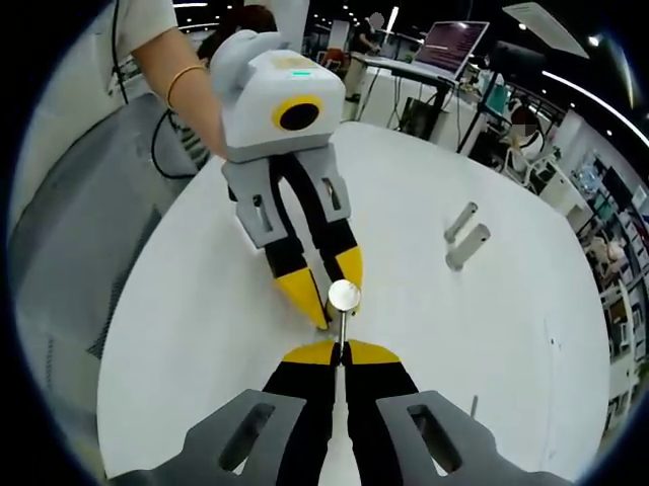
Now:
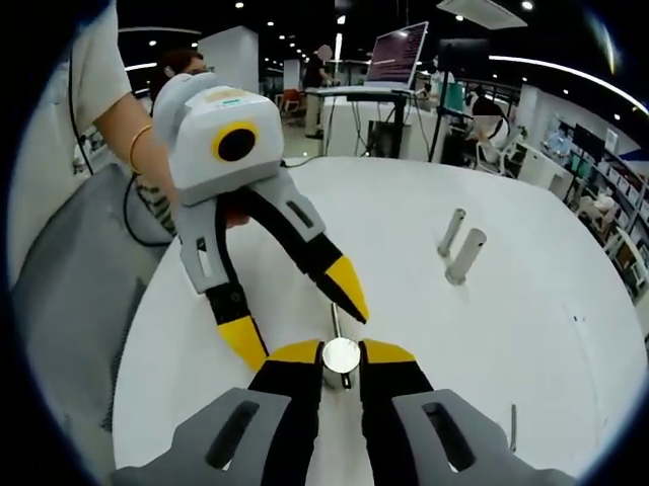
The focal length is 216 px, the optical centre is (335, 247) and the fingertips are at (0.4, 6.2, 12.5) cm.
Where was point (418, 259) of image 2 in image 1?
[424, 241]
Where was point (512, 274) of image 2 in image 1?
[505, 277]
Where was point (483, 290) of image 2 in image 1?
[476, 282]
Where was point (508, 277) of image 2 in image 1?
[501, 279]
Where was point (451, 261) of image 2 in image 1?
[454, 248]
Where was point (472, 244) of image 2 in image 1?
[476, 237]
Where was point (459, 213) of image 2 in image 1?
[472, 206]
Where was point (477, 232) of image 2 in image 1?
[482, 227]
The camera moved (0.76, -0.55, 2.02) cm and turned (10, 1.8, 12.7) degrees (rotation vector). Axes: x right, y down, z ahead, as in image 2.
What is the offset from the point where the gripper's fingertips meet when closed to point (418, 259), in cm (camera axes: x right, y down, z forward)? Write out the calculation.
Match in image 1: (424, 241)
Lens distortion: small
With the camera's turn undone = (424, 241) rotated by (-10, -1.8, -12.7) degrees = (417, 260)
Shift in x = 417 - 418 = -1 px, too small to triangulate
Depth ≈ 23.8 cm
Right of the camera ≈ 9.6 cm
Down from the camera ≈ 1.5 cm
Offset = (right, down, depth) - fingertips = (9.6, 1.5, 23.8) - (0.4, 6.2, 12.5) = (9.2, -4.7, 11.3) cm
Is that point where the fingertips would close? no
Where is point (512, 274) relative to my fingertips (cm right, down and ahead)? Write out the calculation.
Match in image 1: (505, 277)
Lens distortion: too large to triangulate
Depth ≈ 21.8 cm
Right of the camera ≈ 24.1 cm
Down from the camera ≈ 3.8 cm
Offset = (right, down, depth) - fingertips = (24.1, 3.8, 21.8) - (0.4, 6.2, 12.5) = (23.7, -2.4, 9.3) cm
Is that point where the fingertips would close? no
